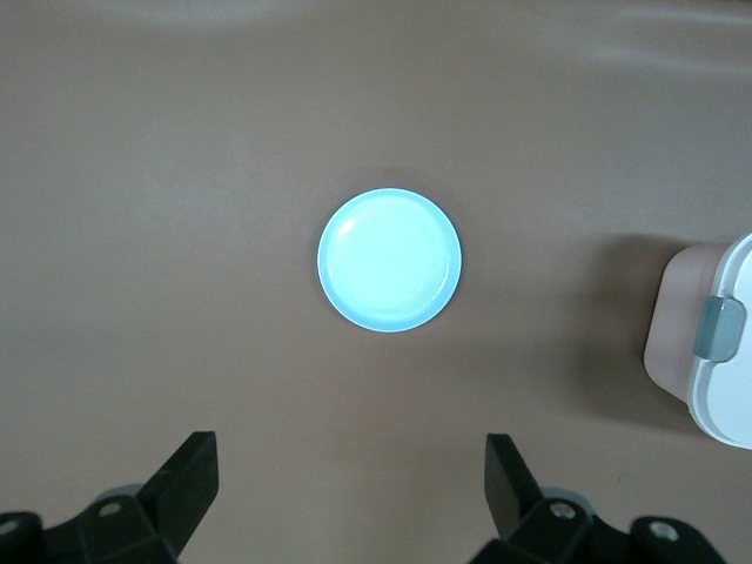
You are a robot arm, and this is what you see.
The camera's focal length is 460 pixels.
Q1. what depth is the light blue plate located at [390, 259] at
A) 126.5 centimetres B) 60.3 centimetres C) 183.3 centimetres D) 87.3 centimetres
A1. B

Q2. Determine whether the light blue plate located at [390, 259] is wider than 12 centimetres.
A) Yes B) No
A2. A

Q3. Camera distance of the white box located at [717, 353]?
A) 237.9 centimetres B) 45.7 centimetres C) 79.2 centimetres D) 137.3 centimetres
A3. B

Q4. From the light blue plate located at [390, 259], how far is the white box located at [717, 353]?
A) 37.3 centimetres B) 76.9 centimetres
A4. A

